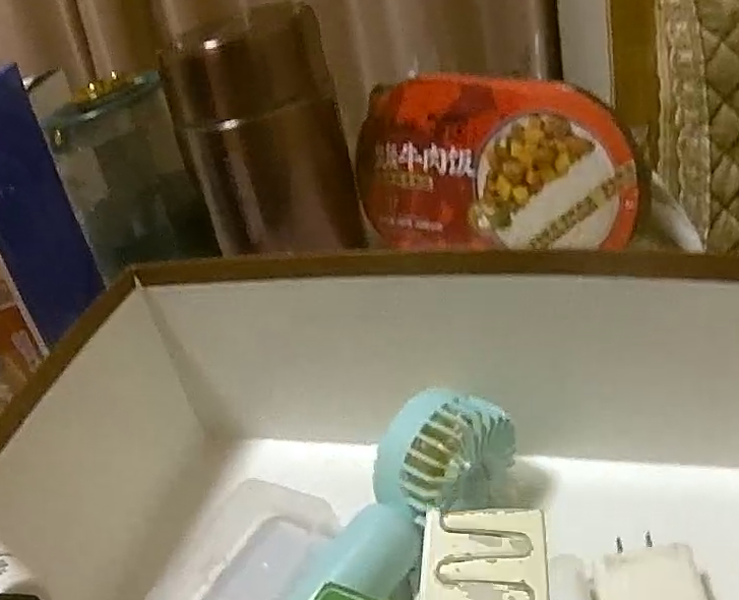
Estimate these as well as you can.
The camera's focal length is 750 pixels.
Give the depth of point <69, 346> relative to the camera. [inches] Estimated at 13.1 inches.
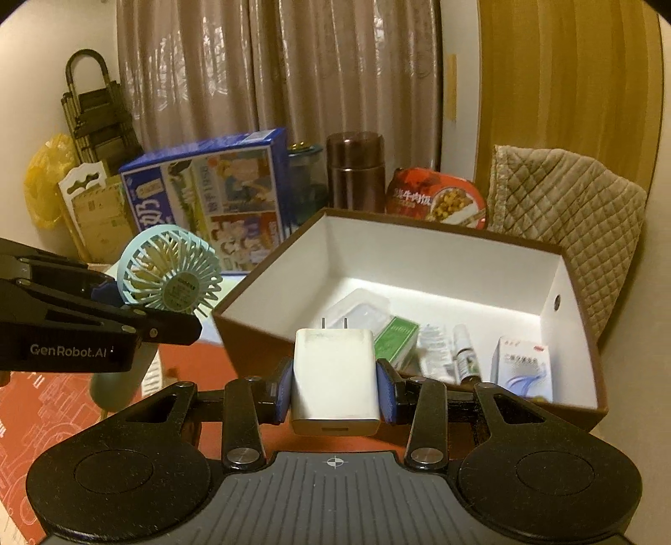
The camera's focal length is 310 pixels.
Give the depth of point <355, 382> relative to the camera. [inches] Estimated at 4.9 inches.
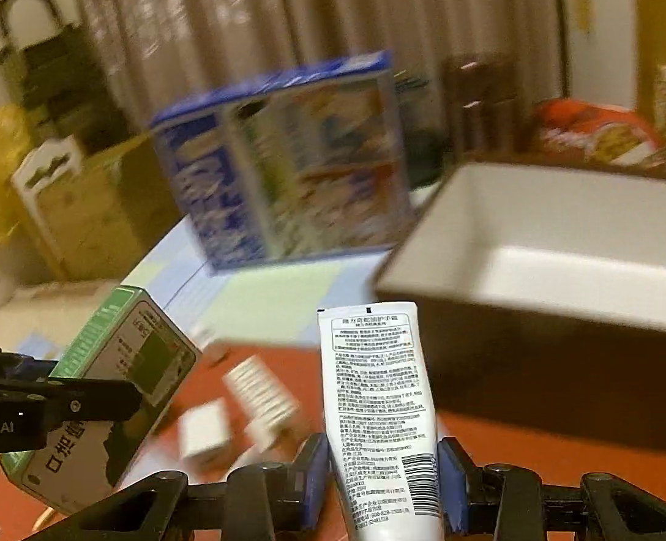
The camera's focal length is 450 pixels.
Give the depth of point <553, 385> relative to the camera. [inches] Estimated at 10.5 inches.
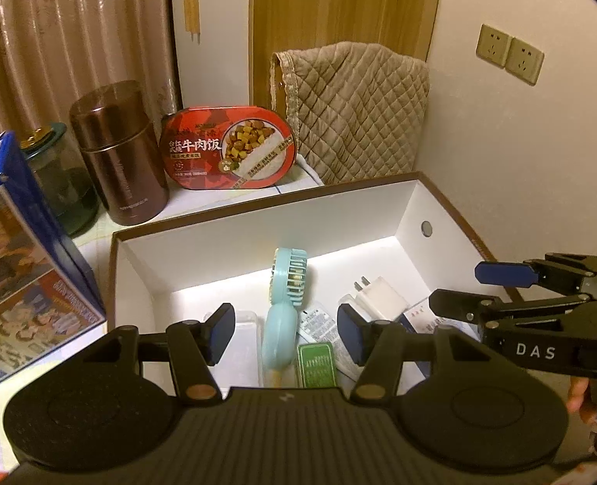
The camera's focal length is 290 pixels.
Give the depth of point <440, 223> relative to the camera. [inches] Estimated at 12.1 inches.
